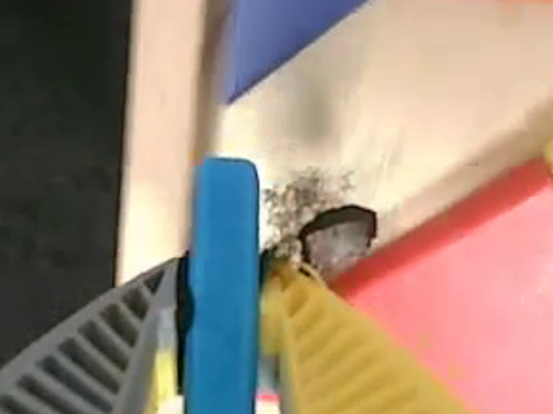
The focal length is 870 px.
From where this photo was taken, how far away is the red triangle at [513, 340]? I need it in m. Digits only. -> 0.143
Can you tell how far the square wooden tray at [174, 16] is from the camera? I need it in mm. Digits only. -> 122
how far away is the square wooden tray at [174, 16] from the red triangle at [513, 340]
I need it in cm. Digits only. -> 7.5
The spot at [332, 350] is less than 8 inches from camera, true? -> Yes.
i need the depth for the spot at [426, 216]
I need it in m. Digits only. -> 0.137
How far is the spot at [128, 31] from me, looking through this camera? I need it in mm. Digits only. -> 131
